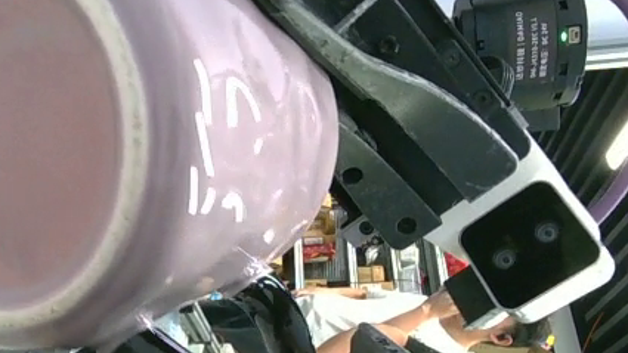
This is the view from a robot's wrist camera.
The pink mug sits 7.5 cm from the gripper's fingertips.
